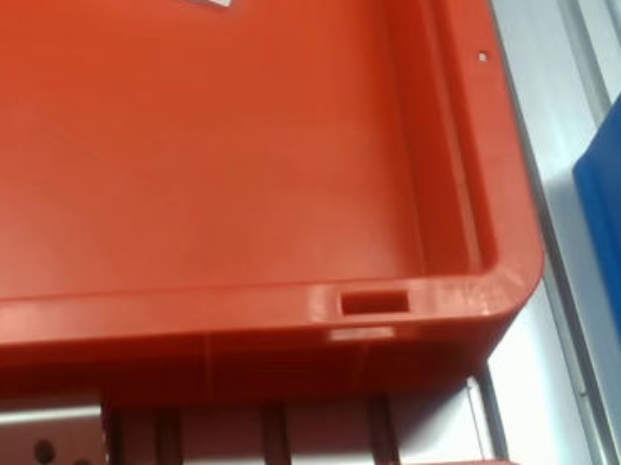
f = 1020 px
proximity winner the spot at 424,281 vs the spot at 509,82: The spot at 424,281
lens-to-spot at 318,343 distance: 33.1 centimeters
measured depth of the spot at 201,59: 45.1 centimeters
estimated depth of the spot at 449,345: 34.5 centimeters
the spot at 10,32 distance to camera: 45.0 centimeters
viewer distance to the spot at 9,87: 43.7 centimeters
